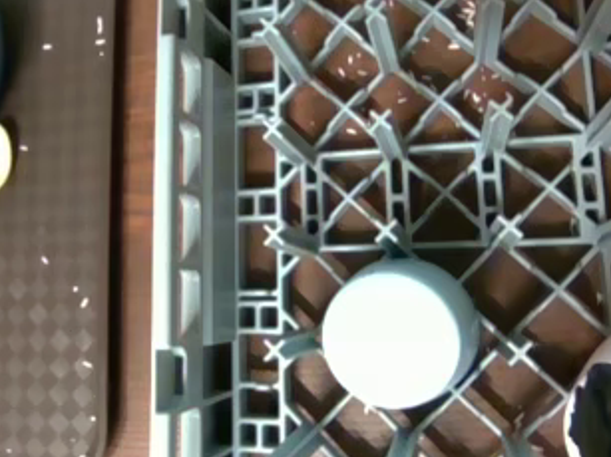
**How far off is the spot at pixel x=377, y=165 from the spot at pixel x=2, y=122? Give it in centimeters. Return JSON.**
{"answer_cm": 27.6}

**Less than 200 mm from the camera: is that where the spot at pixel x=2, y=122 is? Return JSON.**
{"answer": false}

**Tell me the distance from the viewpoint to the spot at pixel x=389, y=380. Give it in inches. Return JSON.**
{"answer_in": 10.8}

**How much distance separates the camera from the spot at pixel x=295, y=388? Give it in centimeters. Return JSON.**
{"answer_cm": 39.1}

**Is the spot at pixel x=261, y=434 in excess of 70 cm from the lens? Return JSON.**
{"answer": false}

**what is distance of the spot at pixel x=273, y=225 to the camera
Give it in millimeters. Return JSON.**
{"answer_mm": 396}

